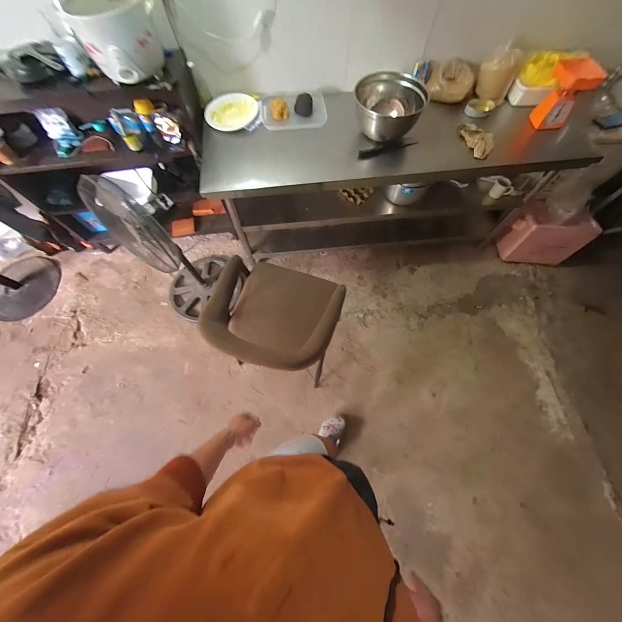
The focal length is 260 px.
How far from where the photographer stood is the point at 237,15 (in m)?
1.101

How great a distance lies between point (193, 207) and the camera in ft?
6.072

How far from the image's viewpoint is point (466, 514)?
53.29 inches

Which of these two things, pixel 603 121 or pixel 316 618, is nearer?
pixel 316 618

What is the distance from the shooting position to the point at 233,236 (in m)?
2.042

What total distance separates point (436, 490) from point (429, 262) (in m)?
1.406

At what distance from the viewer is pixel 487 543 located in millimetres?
1306

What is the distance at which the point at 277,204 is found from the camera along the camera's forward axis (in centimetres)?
188.1

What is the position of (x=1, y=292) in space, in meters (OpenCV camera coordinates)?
(-2.222, -0.135, 1.884)

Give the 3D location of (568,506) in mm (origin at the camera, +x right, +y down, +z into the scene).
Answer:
(1360, 1034, 1384)

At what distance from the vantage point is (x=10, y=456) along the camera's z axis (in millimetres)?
1410

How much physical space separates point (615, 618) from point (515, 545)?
1.674ft

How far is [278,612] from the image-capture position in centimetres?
19.8

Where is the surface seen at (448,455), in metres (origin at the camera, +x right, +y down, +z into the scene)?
(0.752, 0.789, 1.430)

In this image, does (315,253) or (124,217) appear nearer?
(124,217)

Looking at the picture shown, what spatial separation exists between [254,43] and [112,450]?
2168 millimetres

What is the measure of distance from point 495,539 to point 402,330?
1146 millimetres

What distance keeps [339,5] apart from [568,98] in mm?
1073

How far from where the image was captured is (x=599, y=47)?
140.1cm

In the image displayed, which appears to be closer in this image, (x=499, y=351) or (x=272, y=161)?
(x=272, y=161)

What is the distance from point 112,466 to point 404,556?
1.572 metres

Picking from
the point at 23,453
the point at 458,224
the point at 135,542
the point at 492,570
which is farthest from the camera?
the point at 458,224

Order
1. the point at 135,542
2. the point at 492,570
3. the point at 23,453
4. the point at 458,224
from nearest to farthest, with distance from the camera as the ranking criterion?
1. the point at 135,542
2. the point at 492,570
3. the point at 23,453
4. the point at 458,224
